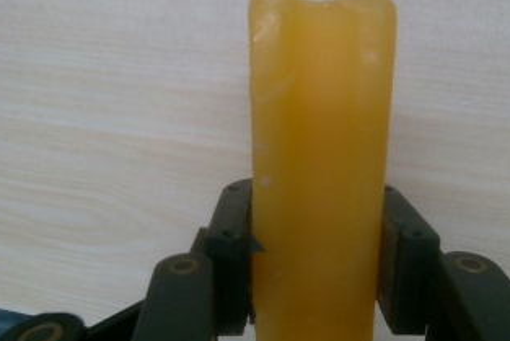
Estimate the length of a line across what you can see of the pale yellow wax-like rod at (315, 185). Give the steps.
Real size: about 3.0 cm
Edge pixels: (253, 185), (383, 185)
Size in the image = 383 - 253 = 130 px
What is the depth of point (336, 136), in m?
0.075
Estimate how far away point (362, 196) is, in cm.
7.9
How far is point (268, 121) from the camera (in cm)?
7.6
